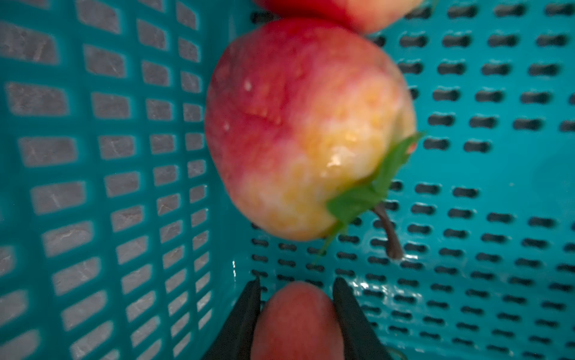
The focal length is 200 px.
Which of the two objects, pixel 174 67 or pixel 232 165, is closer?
pixel 232 165

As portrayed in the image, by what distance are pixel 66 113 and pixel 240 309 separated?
7.5 cm

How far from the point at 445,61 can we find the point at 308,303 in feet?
0.338

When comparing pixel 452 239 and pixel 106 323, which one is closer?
pixel 106 323

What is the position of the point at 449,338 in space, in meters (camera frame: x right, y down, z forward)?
(0.079, 0.075, 0.101)

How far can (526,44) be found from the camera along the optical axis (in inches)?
2.81

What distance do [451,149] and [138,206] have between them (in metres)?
0.122

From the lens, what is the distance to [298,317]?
0.078m

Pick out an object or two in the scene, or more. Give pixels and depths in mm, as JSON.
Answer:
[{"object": "fruit", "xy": [296, 324], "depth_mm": 76}]

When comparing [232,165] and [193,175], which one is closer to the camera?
[232,165]

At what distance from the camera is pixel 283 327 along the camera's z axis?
0.076 m

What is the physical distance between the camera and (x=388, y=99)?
44 mm

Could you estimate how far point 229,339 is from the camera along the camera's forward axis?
0.204 ft

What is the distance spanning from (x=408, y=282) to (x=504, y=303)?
0.132 ft

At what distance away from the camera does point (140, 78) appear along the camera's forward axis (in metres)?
0.064

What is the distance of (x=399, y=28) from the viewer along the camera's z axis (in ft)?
0.250

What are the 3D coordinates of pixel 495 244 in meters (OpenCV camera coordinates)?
(0.088, 0.027, 0.087)

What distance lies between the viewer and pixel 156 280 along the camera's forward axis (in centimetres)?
7.8
